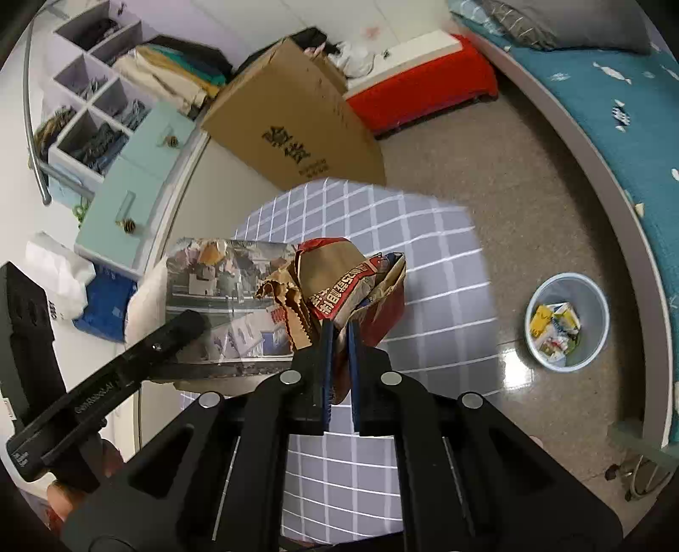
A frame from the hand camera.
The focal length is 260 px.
Checking pixel (513, 416) against pixel (408, 237), the one with less depth is pixel (408, 237).
The real-world distance between pixel (157, 387) and pixel (312, 134) is approximately one hundred six centimetres.
Between pixel (157, 387) and pixel (314, 455), the greater distance from the camera belongs to pixel (157, 387).
The range from the camera to pixel (527, 166) is eighty-seven centimetres.
Looking through the camera, pixel (312, 134) is about ninety-seven centimetres away.
The depth at pixel (212, 125) is eighty-six centimetres.
The 3D distance between pixel (408, 237) and pixel (212, 125) comes to ninety-eight centimetres.
